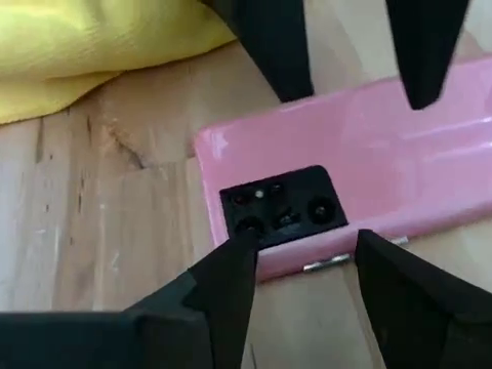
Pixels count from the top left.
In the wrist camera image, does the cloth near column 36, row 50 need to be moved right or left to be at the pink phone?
right
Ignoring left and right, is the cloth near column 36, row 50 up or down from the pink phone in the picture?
up
